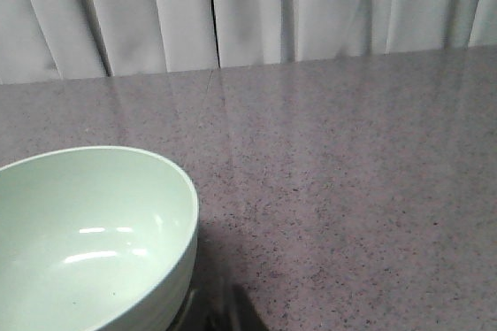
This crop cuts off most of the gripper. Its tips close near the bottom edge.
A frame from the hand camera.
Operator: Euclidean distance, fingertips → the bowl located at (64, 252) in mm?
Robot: 282
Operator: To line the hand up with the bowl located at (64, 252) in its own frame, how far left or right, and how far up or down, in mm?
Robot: left by 129; down by 98
